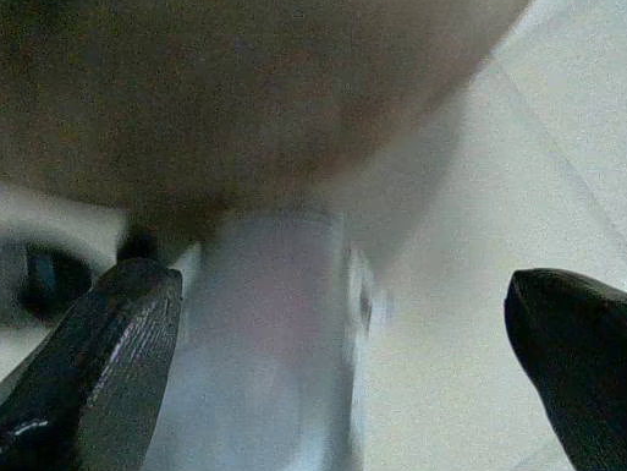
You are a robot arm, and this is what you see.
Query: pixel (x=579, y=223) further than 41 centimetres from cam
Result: yes
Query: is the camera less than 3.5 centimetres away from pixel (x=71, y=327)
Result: no
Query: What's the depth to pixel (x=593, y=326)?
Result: 7.5 centimetres
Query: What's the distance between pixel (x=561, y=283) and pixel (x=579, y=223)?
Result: 77.0 centimetres
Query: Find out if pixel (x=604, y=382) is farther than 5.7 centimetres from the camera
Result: yes
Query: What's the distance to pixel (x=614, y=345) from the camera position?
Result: 7.1 centimetres
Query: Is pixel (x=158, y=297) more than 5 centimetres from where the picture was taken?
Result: yes
